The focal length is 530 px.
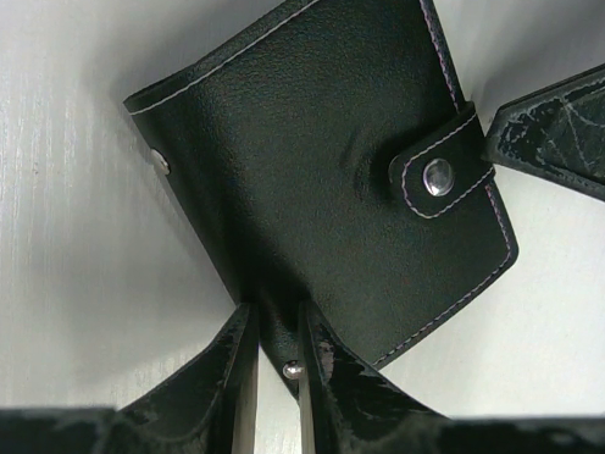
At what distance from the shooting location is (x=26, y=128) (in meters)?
0.116

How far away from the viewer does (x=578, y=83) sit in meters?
0.124

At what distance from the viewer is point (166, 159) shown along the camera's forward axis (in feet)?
0.397

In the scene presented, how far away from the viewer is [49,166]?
120 mm

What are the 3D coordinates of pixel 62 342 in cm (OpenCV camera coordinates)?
(-6.1, 2.9, 13.0)

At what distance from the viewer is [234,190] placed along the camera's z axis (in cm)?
12.4

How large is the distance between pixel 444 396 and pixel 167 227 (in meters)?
0.125

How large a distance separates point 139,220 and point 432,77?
0.083m

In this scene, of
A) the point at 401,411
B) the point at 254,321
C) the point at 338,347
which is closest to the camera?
the point at 401,411

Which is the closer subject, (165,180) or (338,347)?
(338,347)

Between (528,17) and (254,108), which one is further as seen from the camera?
(528,17)

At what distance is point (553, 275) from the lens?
207mm

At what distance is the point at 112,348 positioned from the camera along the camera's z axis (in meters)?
0.137

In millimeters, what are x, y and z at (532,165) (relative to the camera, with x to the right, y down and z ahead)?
(56, -15, 130)

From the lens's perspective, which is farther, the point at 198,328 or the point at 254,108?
the point at 198,328

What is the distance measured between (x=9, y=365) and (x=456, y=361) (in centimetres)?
14.8

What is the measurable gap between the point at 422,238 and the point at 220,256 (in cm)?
5.7

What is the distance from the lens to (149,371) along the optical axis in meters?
0.143

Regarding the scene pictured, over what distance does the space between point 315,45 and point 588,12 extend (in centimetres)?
11.2

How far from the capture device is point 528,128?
13.0 cm

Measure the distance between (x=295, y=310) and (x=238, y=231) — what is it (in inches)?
1.11

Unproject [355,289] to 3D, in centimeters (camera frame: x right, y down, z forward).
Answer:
(1.4, 1.7, 14.5)

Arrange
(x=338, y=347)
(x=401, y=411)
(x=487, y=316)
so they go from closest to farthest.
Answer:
(x=401, y=411) < (x=338, y=347) < (x=487, y=316)
